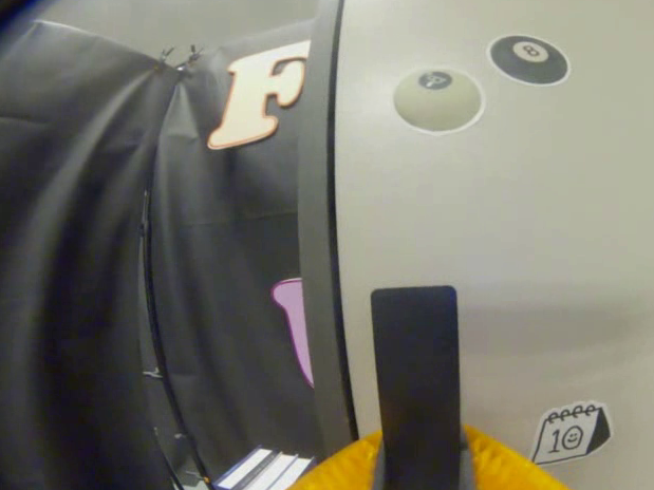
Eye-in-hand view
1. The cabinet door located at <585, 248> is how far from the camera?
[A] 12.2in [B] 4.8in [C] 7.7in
B
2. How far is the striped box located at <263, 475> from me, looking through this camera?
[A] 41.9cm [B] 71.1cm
A
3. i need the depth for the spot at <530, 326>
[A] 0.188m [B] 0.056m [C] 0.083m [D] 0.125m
D
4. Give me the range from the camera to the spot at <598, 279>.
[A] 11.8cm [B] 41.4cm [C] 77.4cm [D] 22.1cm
A
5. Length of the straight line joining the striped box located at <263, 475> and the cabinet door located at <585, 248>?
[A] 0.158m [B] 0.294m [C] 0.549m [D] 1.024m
C
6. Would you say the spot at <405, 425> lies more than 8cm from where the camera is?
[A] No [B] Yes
B
